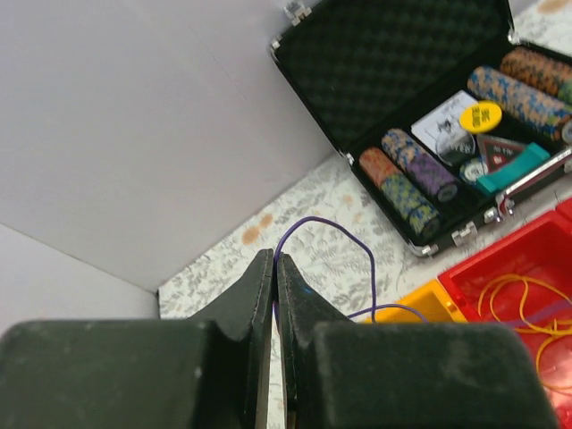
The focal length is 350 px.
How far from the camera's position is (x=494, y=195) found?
0.39m

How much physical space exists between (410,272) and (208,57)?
0.39 meters

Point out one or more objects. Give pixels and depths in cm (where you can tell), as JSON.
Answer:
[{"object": "thin purple wire", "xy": [322, 219]}, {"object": "yellow bin", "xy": [420, 305], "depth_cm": 34.7}]

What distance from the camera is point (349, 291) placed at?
0.48m

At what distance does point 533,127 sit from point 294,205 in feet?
1.18

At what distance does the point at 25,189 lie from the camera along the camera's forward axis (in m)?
0.51

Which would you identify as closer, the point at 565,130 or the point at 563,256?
the point at 563,256

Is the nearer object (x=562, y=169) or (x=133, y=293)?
(x=562, y=169)

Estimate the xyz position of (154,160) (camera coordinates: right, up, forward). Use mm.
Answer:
(-193, 89, 542)

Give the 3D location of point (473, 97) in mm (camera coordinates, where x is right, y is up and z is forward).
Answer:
(278, 171, 496)

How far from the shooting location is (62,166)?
50.6 centimetres

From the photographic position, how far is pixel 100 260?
0.64 meters

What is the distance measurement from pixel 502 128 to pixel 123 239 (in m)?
0.61

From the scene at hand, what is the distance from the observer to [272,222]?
25.14 inches

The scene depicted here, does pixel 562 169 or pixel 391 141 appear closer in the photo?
pixel 562 169

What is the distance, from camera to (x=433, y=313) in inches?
13.87

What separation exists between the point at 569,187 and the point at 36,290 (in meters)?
0.72

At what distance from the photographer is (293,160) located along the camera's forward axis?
0.62 meters
